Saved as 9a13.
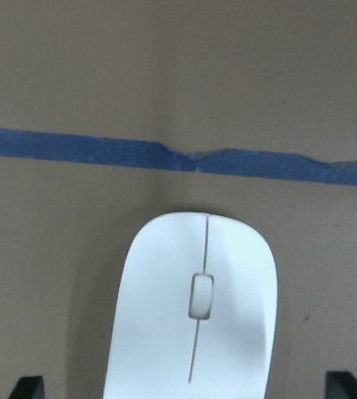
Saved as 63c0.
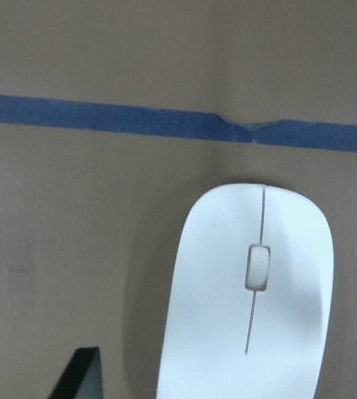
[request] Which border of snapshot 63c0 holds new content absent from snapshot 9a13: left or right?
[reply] left
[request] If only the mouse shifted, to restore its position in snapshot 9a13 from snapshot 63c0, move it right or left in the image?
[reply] left
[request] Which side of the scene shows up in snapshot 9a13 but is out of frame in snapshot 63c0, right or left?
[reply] right
